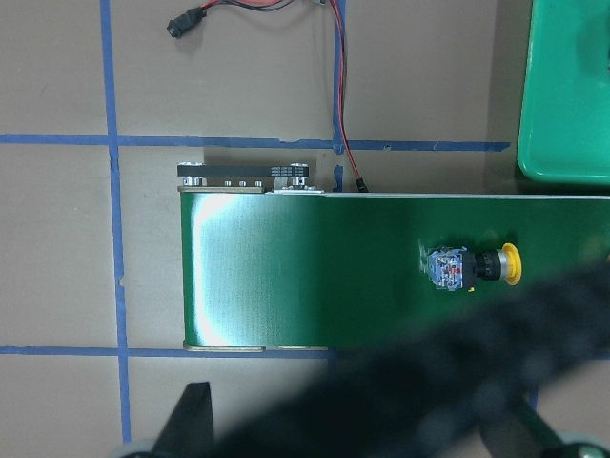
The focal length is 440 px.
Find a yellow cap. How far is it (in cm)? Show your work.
Pixel: (513, 260)
Endpoints: (510, 244), (515, 283)
Span in pixels = √((515 - 510)² + (283 - 244)²) = 39 px
Actual span ≈ 3.7 cm
Depth = focal length · actual span / span in pixels = 440 · 3.7 / 39 = 41.7 cm
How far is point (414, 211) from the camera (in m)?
0.41
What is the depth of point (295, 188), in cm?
43.0
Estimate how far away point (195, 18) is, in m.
0.44
